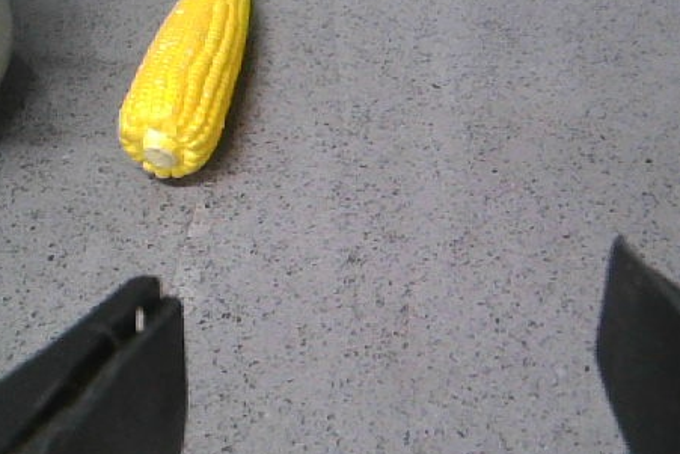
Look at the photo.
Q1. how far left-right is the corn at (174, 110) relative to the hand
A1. From here, 10.4 centimeters left.

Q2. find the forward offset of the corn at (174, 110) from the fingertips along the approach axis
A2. 25.0 centimeters ahead.

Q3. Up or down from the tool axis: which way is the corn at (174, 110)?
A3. It's down in the gripper's frame.

